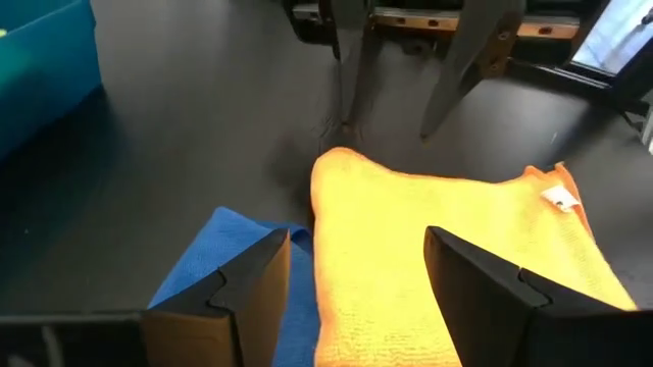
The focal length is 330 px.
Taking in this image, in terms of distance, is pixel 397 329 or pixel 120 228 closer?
pixel 397 329

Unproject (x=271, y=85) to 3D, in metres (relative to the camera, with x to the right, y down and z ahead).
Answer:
(-0.055, -0.098, 0.317)

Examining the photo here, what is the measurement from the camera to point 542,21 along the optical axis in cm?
17.3

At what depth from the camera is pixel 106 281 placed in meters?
0.173

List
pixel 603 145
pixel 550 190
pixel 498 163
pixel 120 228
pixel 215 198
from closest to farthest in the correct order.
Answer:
1. pixel 120 228
2. pixel 215 198
3. pixel 550 190
4. pixel 498 163
5. pixel 603 145

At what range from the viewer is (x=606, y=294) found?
198 millimetres

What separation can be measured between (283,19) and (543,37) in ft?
1.040

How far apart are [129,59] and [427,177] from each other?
0.285 metres

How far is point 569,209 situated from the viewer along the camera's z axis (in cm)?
23.6

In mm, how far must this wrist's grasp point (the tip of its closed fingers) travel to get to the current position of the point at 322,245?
85

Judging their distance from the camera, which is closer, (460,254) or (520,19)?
(460,254)

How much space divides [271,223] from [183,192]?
0.064m

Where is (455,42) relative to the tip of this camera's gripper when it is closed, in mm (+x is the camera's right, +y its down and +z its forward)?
(57, -96, 64)

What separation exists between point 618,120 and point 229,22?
1.653 feet

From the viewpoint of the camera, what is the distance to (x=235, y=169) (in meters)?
0.240

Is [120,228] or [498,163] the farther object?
[498,163]

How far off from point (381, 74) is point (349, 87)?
0.196 meters

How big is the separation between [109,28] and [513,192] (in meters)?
0.403

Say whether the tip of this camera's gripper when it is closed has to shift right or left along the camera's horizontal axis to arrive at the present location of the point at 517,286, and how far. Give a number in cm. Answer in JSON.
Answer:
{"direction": "right", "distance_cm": 2.8}

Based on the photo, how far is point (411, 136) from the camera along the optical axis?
309 mm

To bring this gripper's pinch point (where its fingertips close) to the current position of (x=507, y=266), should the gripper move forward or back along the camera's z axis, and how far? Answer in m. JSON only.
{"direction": "back", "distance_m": 0.033}

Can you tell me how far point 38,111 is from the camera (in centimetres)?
21.5

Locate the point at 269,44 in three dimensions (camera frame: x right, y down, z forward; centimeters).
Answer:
(-6.6, -15.8, 36.6)

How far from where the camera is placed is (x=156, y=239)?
194 mm

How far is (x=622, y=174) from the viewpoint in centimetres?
34.1

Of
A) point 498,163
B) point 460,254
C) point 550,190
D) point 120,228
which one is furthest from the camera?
point 498,163

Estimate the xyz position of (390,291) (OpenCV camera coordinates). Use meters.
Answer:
(0.034, 0.058, 0.184)
